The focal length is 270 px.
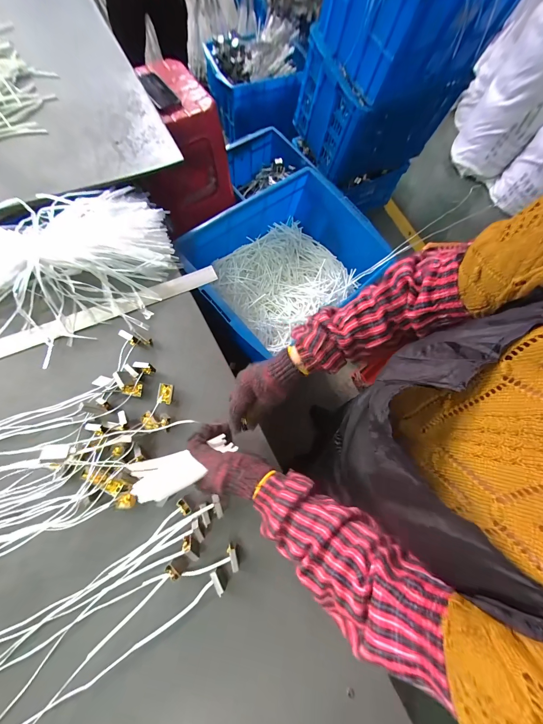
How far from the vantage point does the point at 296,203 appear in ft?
3.337

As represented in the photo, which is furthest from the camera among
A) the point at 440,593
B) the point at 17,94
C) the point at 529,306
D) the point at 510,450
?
the point at 17,94

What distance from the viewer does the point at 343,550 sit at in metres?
0.314

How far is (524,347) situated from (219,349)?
0.463 meters

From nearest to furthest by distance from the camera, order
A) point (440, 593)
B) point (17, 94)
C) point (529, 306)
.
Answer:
point (529, 306) < point (440, 593) < point (17, 94)

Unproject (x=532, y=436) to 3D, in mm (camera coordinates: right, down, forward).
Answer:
(169, 48, 178)

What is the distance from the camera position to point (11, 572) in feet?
1.414

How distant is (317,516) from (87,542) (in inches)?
15.58

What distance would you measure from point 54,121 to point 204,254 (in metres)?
0.446

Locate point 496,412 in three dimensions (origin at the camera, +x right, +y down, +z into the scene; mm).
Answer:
(168, 37, 203)

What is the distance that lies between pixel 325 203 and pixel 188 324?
2.188 ft

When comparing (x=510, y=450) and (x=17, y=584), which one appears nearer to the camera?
(x=510, y=450)

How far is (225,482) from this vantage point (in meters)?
0.387

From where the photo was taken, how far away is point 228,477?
0.386 m

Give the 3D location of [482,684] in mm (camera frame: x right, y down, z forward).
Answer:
(131, 201, 171)

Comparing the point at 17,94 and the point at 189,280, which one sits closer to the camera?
the point at 189,280

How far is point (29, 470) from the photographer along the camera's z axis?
1.452 ft

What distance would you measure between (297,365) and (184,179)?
101.1 cm

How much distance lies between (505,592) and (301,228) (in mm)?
1085

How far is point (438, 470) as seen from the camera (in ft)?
0.736

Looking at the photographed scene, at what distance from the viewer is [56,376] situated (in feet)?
1.710

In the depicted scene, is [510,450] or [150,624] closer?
[510,450]

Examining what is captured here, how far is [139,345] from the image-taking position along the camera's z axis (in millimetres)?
546
